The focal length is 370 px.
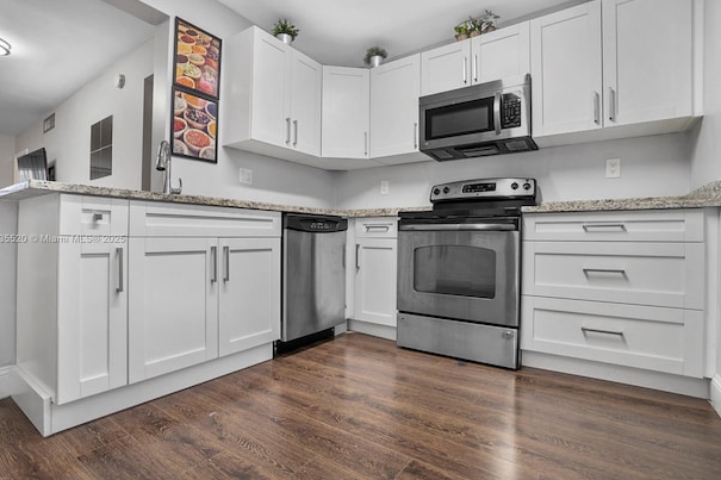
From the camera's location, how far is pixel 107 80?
377 centimetres

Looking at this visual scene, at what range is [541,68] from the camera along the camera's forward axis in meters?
2.30

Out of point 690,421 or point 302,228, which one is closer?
point 690,421

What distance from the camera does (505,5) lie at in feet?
8.61

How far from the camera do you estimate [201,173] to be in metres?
2.46

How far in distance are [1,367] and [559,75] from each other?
3.27 meters

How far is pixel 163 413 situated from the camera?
1534 millimetres

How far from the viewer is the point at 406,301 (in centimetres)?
255

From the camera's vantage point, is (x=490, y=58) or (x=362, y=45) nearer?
(x=490, y=58)

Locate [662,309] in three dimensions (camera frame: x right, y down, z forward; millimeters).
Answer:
(1440, 330, 1813)

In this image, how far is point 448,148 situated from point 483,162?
1.22ft

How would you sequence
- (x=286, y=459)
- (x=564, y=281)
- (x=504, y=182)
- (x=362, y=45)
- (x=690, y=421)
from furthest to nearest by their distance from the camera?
(x=362, y=45), (x=504, y=182), (x=564, y=281), (x=690, y=421), (x=286, y=459)

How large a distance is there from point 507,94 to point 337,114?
1274mm

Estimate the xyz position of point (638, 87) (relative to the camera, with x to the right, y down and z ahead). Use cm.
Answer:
(148, -82, 203)

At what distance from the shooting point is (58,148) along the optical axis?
15.9 ft

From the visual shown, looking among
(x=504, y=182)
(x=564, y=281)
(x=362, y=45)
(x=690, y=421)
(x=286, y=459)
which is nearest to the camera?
(x=286, y=459)

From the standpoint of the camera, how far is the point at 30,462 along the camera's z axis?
117 cm

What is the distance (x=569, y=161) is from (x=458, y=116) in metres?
0.79

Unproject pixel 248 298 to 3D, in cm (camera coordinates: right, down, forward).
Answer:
(-63, 33, 209)

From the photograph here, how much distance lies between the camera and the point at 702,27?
186cm

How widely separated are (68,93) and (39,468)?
494cm

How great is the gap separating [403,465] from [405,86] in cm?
250
